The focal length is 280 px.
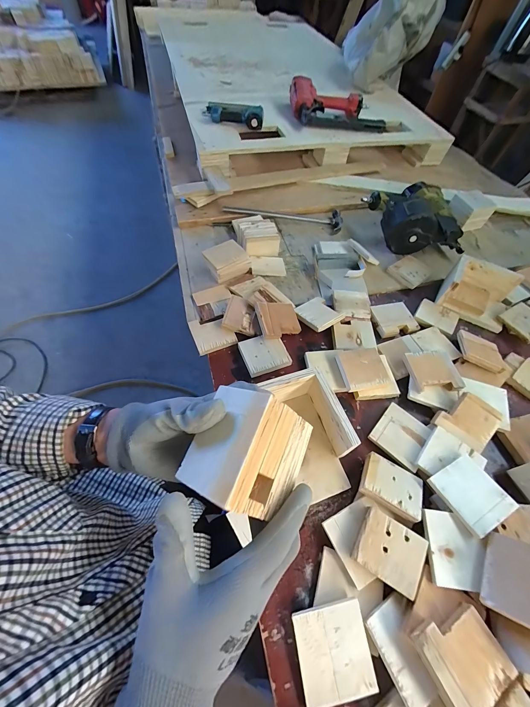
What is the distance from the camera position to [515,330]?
0.639 m

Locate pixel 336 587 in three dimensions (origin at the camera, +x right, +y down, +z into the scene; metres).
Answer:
(0.101, 0.331, 0.389)

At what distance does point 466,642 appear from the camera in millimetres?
329

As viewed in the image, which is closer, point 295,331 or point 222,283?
point 295,331

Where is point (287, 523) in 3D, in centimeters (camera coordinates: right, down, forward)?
(1.8, 13.2, 21.4)

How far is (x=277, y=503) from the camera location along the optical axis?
0.235m

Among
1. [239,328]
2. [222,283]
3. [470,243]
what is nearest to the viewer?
[239,328]

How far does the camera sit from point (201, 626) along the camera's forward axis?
0.179 m

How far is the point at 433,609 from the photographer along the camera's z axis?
35.9cm

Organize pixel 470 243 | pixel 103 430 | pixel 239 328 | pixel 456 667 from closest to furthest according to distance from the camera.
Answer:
pixel 103 430 → pixel 456 667 → pixel 239 328 → pixel 470 243

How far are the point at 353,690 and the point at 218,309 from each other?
24.85 inches

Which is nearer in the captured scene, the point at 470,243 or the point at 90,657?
the point at 90,657

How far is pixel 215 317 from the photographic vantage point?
24.59 inches

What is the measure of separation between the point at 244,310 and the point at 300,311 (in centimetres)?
13.2

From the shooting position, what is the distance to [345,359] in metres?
0.566

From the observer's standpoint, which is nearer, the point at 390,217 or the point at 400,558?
the point at 400,558

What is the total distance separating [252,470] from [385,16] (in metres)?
1.742

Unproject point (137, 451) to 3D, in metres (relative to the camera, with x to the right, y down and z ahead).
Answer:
(-0.125, 0.096, 0.269)

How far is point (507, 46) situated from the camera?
1.545 meters

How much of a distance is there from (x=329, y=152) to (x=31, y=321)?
1.398 meters

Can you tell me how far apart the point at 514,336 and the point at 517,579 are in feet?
1.696

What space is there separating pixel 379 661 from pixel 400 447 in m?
0.280

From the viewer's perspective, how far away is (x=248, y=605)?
192 mm
